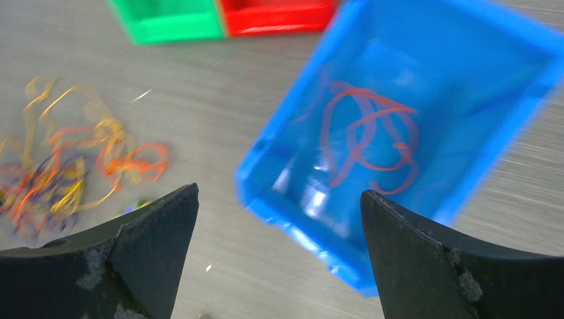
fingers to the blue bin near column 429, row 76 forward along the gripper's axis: 17.6 cm
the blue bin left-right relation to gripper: right
